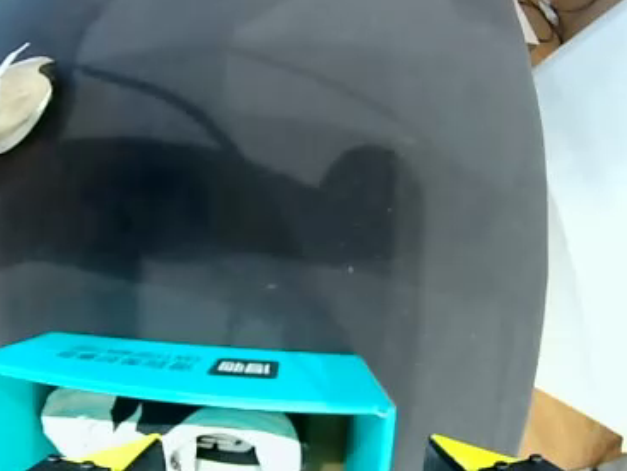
the surface at (368, 335) distance from the surface at (482, 190):
20.9 cm
Distance (the surface at (532, 188), the surface at (38, 318)):
62.1 cm
the surface at (482, 190) depth:
37.8 cm
